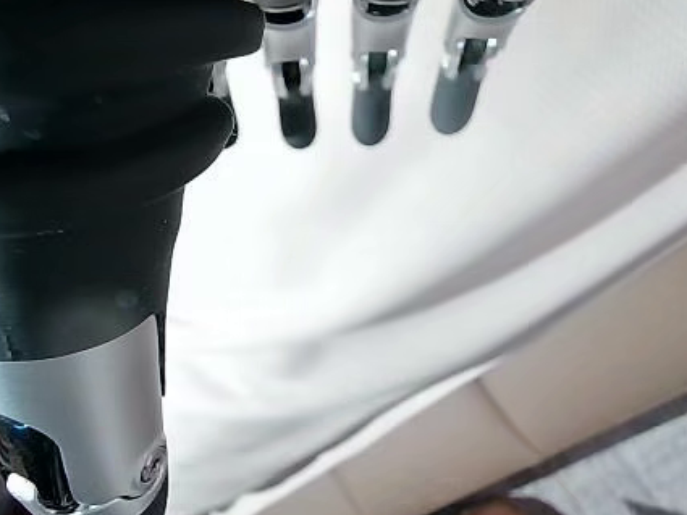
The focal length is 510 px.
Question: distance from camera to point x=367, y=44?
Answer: 152mm

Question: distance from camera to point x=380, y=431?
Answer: 507mm

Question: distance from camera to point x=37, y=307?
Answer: 60mm

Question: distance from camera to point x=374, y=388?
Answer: 404mm

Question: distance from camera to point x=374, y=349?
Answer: 377mm

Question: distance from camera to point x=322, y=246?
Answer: 331mm

